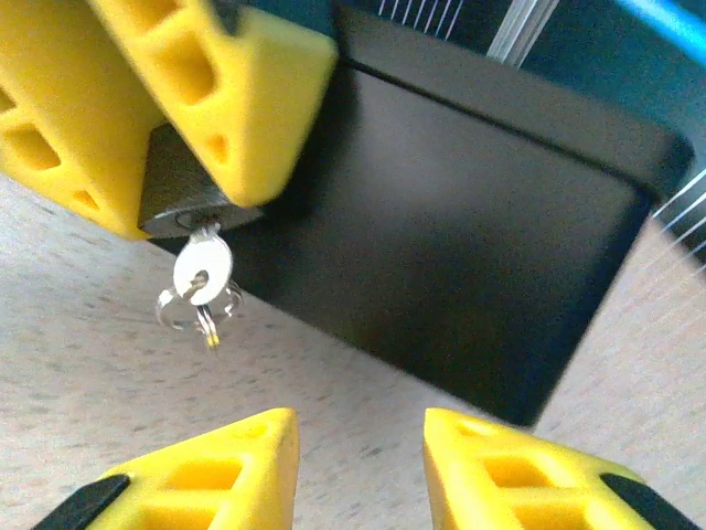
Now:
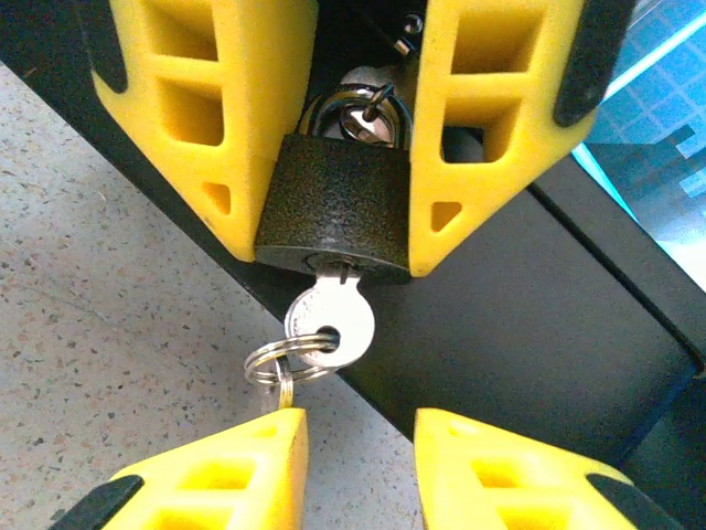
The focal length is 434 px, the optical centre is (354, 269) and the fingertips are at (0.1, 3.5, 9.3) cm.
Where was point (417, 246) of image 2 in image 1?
[222, 180]
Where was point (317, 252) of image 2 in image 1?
[175, 214]
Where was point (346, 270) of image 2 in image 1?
[209, 221]
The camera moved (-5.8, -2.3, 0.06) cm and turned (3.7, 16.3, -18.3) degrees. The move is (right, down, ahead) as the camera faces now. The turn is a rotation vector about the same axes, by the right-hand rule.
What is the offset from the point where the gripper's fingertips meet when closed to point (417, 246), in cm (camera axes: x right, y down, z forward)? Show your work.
Match in image 1: (222, 180)
Lens distortion: small
With the camera's turn undone = (222, 180) rotated by (-3.7, -16.3, 18.3) degrees = (112, 137)
Disparity in x = 112 - 417 = -305 px
Pixels from centre = 112 - 354 = -242 px
Depth = (focal length × move right - pixels from centre × move ahead) / disparity = (434 × (-5.8) - (-242) × 0.06) / (-305) = (-2517.2 - (-14.52)) / (-305) = -2502.68 / (-305) = 8.2 cm
Right of the camera = (x - centre x) × depth / focal length = (417 - 354) × 8.2 / 434 = 1.2 cm
Down from the camera = (y - centre y) × depth / focal length = (246 - 269) × 8.2 / 434 = -0.4 cm
From the fingertips = (right, down, depth) - fingertips = (1.2, -0.4, 8.2) - (0.1, 3.5, 9.3) = (1.1, -3.9, -1.1) cm
If I closed now, would that point be between the fingertips? no
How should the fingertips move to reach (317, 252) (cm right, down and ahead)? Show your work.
Match in image 1: (175, 214)
Lens distortion: small
With the camera's turn undone = (175, 214) rotated by (-3.7, -16.3, 18.3) degrees = (40, 151)
Disparity in x = 40 - 317 = -277 px
Pixels from centre = 40 - 354 = -314 px
Depth = (focal length × move right - pixels from centre × move ahead) / disparity = (434 × (-5.8) - (-314) × 0.06) / (-277) = (-2517.2 - (-18.84)) / (-277) = -2498.36 / (-277) = 9.0 cm
Right of the camera = (x - centre x) × depth / focal length = (317 - 354) × 9.0 / 434 = -0.8 cm
Down from the camera = (y - centre y) × depth / focal length = (252 - 269) × 9.0 / 434 = -0.4 cm
From the fingertips = (right, down, depth) - fingertips = (-0.8, -0.4, 9.0) - (0.1, 3.5, 9.3) = (-0.9, -3.9, -0.3) cm
If I closed now, would that point be between the fingertips? no
